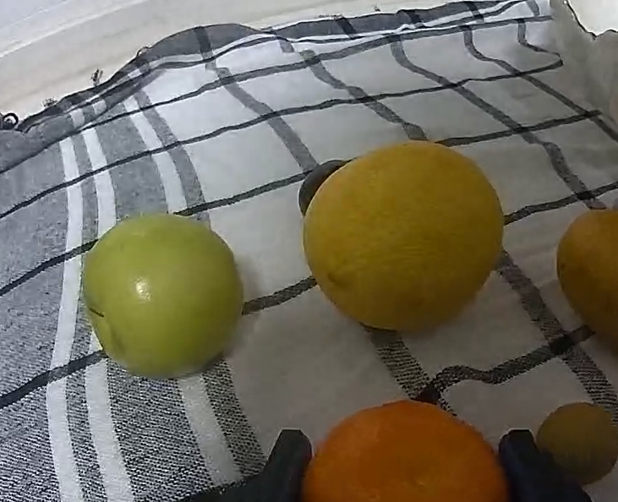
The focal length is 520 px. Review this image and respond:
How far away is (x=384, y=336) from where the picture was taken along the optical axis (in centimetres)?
15.8

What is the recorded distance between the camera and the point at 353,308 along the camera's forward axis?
0.14 m

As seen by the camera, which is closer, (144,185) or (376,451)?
(376,451)

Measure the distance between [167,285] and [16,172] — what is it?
0.20 metres

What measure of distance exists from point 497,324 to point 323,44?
256mm

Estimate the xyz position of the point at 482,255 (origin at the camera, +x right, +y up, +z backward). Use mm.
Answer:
(48, -1, -140)

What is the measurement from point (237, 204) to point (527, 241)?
0.388 ft

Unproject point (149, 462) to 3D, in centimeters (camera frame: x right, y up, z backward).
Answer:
(-4.8, -5.8, -13.5)

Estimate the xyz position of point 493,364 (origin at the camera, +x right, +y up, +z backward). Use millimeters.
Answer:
(55, -34, -146)

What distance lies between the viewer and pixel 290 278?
0.18 m

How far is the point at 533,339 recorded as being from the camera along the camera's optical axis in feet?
0.50

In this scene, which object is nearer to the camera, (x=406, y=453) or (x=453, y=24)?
(x=406, y=453)

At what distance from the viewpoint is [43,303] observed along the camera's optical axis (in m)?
0.19

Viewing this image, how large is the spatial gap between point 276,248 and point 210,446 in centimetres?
8.1

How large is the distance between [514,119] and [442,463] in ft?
0.71

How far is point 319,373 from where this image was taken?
151mm

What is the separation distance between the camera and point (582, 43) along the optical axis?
0.644 ft

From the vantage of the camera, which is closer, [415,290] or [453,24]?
[415,290]

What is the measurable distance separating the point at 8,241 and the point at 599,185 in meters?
0.28

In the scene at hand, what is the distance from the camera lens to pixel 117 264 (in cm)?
13.5

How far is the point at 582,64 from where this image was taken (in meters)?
0.21

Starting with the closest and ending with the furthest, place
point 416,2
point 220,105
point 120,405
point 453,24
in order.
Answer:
point 120,405
point 220,105
point 453,24
point 416,2

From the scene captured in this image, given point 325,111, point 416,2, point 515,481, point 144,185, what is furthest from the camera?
point 416,2
